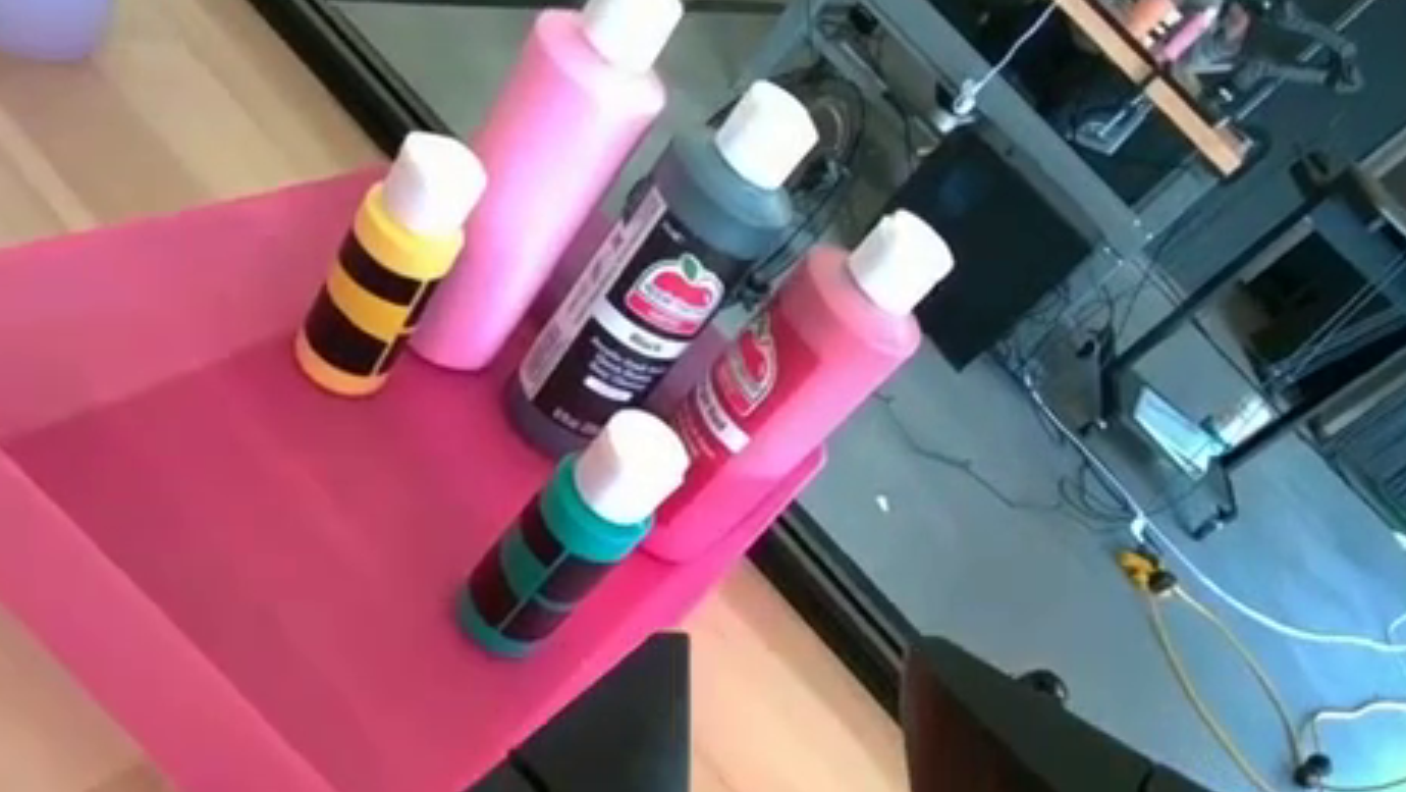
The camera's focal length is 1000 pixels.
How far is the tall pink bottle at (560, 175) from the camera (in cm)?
33.6
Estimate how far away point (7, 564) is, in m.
0.24
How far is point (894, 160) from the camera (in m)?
2.99
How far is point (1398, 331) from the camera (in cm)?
283.0
